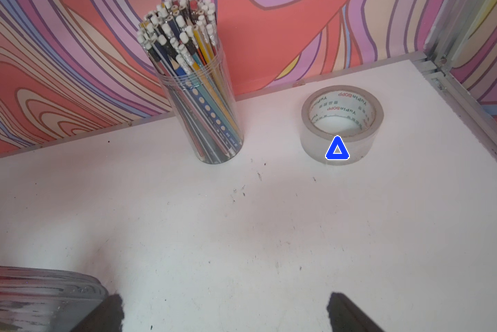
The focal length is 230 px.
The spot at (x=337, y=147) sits 25.6 cm from the gripper's fingertips.
